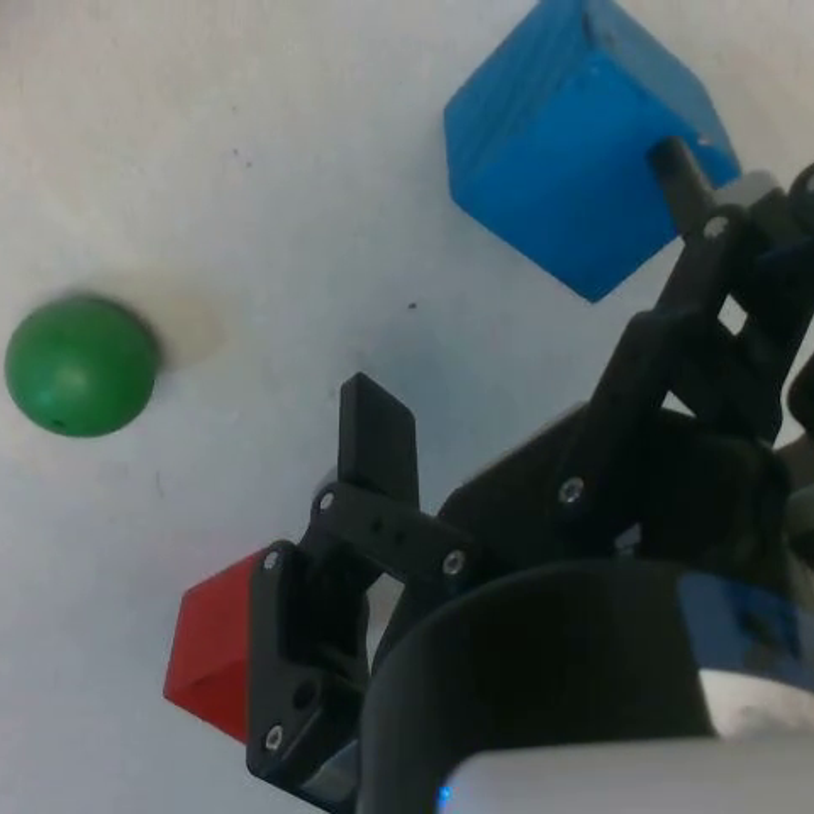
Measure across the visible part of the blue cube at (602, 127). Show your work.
Physical size ≈ 6.6 cm
Endpoints: (501, 238), (671, 54)
Apparent size = sqrt((671 - 501)^2 + (238 - 54)^2) = 251 px
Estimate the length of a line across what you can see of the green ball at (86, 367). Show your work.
Physical size ≈ 4.3 cm
Endpoints: (11, 340), (151, 391)
Apparent size = sqrt((151 - 11)^2 + (391 - 340)^2) = 149 px
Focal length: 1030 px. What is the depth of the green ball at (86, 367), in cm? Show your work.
Depth = focal length * physical size / apparent size = 1030 * 4.3 / 149 = 29.7 cm
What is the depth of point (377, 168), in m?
0.297
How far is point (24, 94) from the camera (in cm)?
28.2
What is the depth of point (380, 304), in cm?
33.1
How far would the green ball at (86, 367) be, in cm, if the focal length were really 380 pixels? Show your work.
Depth = focal length * physical size / apparent size = 380 * 4.3 / 149 = 11.0 cm
